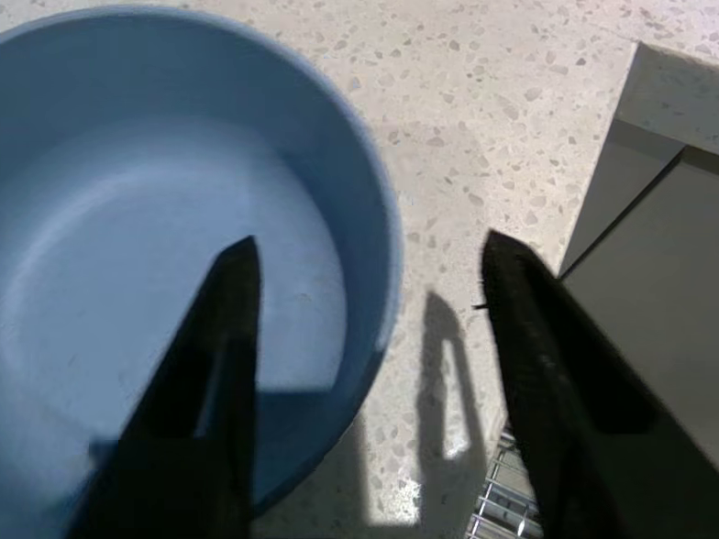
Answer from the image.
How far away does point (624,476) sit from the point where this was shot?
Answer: 3.0in
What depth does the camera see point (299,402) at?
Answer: 6.3in
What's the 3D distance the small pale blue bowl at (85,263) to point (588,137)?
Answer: 6.6in
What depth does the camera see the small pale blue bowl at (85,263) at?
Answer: 6.8in
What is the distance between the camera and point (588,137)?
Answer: 8.0in
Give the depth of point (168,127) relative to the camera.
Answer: 6.9in
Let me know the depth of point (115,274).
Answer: 6.8in
